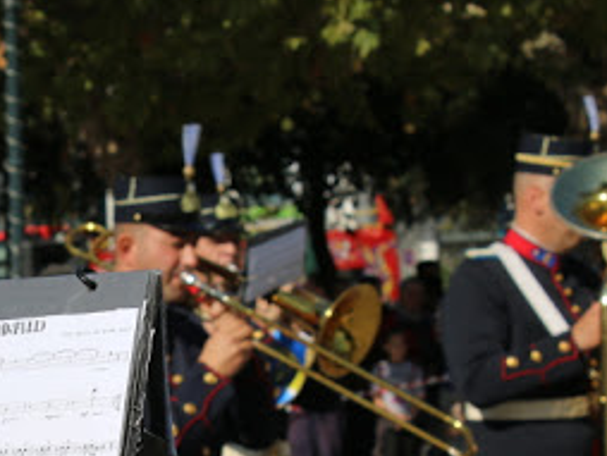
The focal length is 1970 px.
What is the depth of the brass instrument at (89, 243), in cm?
730.9
